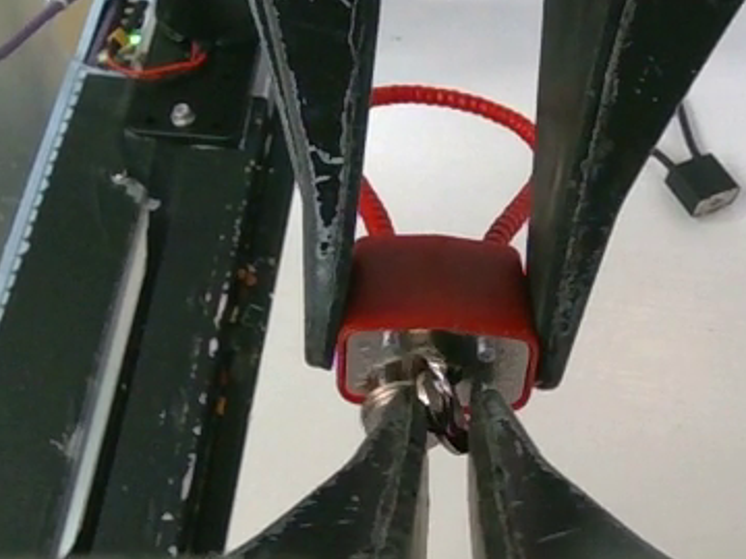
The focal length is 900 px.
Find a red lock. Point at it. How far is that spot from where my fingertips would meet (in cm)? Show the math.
Where the fingertips would meet: pixel (446, 411), depth ≈ 14.9 cm
Red lock: pixel (440, 286), depth ≈ 15.2 cm
Ahead = object depth − fingertip depth = 15.2 − 14.9 = 0.3 cm
Right of the fingertips ≈ -0.1 cm
Down from the fingertips ≈ -2.1 cm
Total distance = √(ahead² + right² + down²) = √(0.3² + (-0.1)² + (-2.1)²) = 2.1 cm
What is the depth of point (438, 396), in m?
0.144
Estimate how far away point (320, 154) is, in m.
0.130
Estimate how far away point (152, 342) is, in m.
0.487
